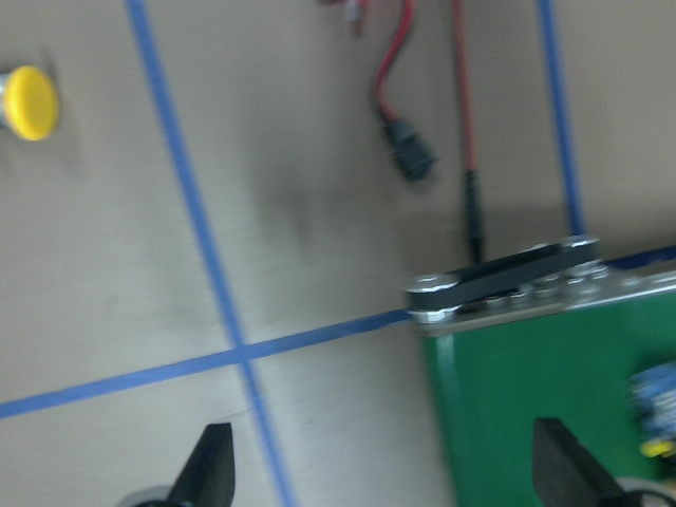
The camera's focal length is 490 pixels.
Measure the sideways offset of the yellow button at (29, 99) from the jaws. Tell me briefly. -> Approximately 17.8 cm to the left.
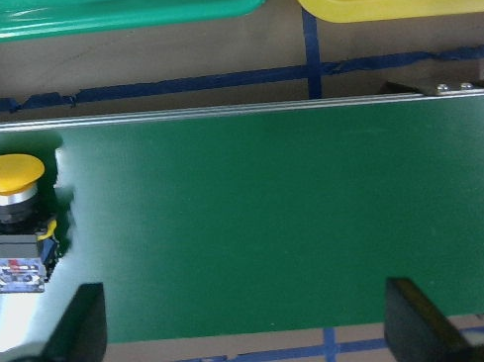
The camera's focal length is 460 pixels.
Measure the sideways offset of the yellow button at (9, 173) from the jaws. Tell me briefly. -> Approximately 12.5 cm to the left.
